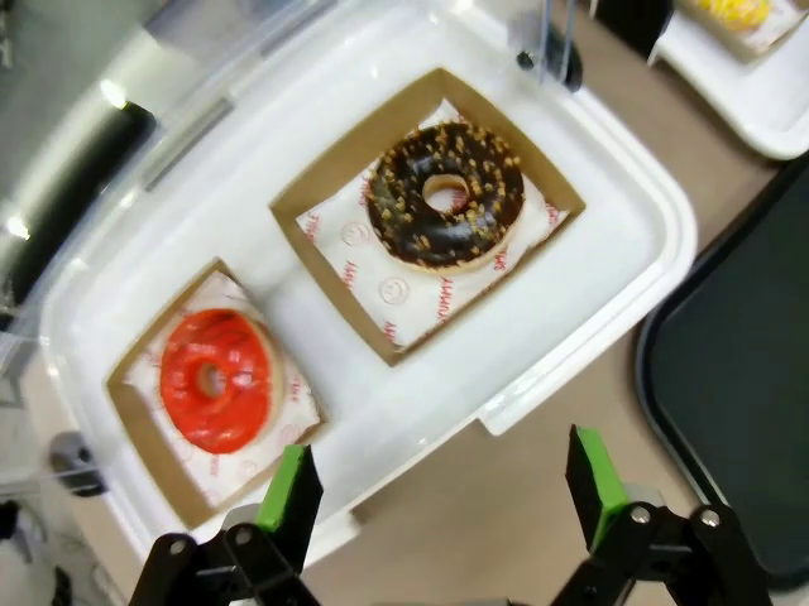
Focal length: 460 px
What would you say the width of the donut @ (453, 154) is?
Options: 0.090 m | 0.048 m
0.090 m
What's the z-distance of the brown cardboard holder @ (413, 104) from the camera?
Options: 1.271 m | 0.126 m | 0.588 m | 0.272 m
0.272 m
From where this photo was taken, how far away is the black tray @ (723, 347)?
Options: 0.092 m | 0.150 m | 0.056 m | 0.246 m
0.246 m
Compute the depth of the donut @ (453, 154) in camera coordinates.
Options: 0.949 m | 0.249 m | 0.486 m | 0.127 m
0.249 m
